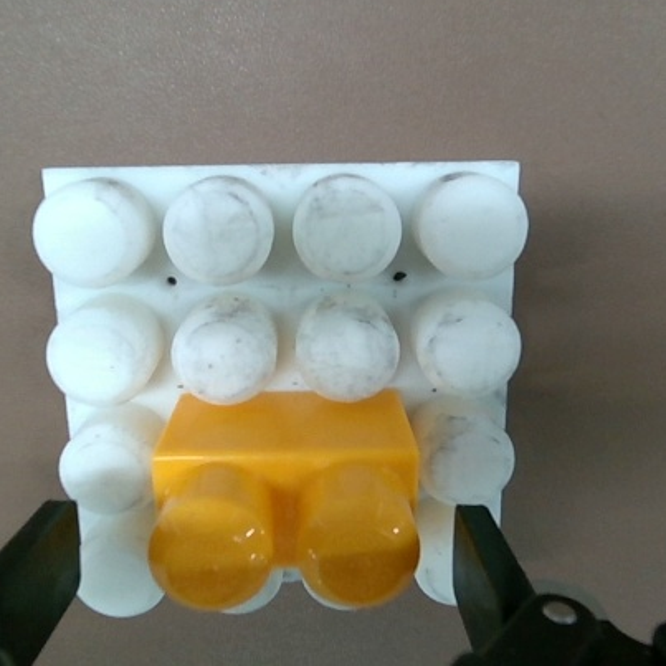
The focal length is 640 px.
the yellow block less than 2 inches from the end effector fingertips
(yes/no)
Yes

